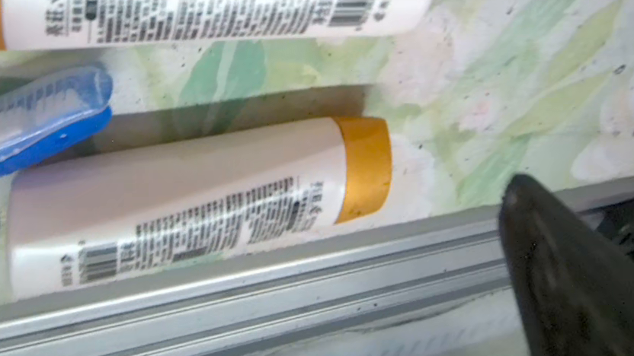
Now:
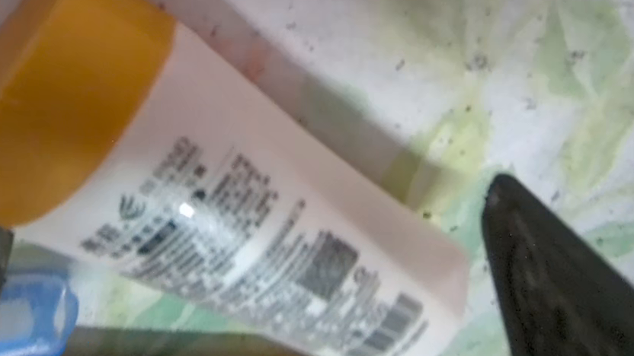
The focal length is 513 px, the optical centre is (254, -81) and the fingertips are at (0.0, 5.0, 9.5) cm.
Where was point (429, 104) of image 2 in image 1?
out of view
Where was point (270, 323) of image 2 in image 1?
[239, 25]
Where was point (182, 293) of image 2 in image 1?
[151, 34]
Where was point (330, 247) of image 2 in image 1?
out of view
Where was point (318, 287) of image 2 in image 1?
out of view
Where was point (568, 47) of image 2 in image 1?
out of view
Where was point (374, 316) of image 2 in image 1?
out of view
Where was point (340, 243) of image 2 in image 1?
out of view
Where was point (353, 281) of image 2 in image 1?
out of view
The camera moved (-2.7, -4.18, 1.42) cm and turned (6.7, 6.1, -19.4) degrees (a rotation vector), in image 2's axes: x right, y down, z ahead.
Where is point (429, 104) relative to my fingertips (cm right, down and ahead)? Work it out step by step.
Same point in image 1: out of view, so can't triangulate
Depth ≈ 11.9 cm
Right of the camera ≈ 4.1 cm
Down from the camera ≈ 4.0 cm
From the fingertips = (right, down, depth) − fingertips = (4.1, 4.0, 11.9) − (0.0, 5.0, 9.5) = (4.1, -1.0, 2.4) cm
Between the fingers? no
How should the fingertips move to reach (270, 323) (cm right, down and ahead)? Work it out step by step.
Same point in image 1: (239, 25)
Lens distortion: small
With the camera's turn undone = (239, 25) rotated by (-6.7, -6.1, 19.4) degrees = (137, 69)
Shift in y = 69 − 323 = -254 px
Pixels from centre = 69 − (-81) = 150 px
Depth = (focal length × move down − pixels from centre × move ahead) ÷ shift = (513 × (-4.18) − 150 × 1.42) ÷ (-254) = (-2144.34 − 213) ÷ (-254) = -2357.34 ÷ (-254) = 9.3 cm
Right of the camera ≈ 0.3 cm
Down from the camera ≈ 6.8 cm
From the fingertips = (right, down, depth) − fingertips = (0.3, 6.8, 9.3) − (0.0, 5.0, 9.5) = (0.3, 1.8, -0.2) cm
Between the fingers? maybe
